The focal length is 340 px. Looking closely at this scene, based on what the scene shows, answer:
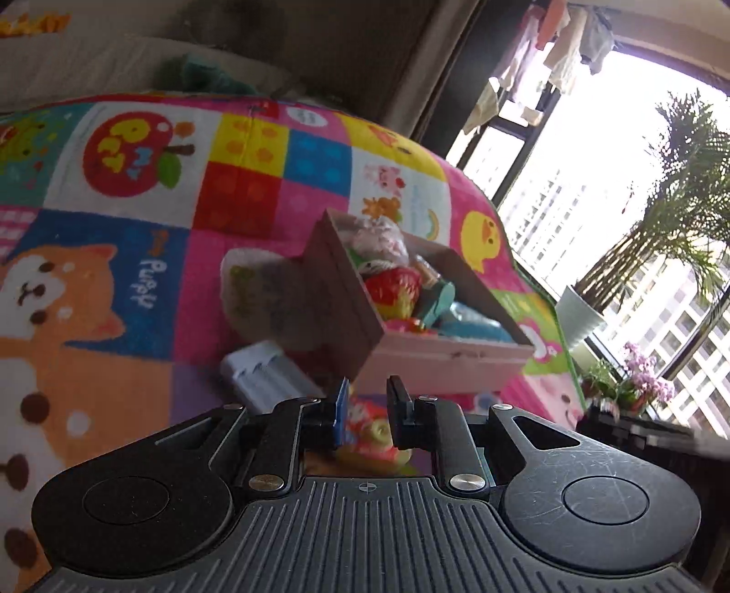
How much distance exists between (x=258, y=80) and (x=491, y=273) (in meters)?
0.865

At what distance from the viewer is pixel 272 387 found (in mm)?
225

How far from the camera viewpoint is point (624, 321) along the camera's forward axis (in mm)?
1655

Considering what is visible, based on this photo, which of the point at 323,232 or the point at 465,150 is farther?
the point at 465,150

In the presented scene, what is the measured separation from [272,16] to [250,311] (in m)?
1.139

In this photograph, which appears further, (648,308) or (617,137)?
(617,137)

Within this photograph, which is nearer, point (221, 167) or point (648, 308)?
point (221, 167)

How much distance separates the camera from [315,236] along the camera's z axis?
14.49 inches

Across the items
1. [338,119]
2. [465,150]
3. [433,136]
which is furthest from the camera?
[465,150]

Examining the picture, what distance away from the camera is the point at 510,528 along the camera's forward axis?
4.7 centimetres

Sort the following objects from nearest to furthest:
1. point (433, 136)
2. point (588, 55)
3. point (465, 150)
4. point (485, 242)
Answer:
point (485, 242), point (433, 136), point (588, 55), point (465, 150)

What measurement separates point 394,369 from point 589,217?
2.432 metres

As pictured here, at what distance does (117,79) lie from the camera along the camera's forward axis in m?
0.646

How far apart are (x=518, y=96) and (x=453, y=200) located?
2289 millimetres

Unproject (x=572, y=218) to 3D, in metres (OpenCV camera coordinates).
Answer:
(1.522, -0.612, 2.138)

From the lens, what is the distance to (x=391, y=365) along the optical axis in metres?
0.252

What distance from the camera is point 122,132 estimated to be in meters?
0.301

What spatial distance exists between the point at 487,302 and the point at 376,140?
1.101ft

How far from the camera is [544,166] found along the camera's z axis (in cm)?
234.3

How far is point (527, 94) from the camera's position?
83.08 inches

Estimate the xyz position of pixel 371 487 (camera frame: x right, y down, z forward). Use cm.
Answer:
(0.1, 3.7, 6.0)

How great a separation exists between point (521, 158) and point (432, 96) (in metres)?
2.099

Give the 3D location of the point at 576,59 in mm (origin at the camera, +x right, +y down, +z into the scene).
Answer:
(1238, -1432, 1342)
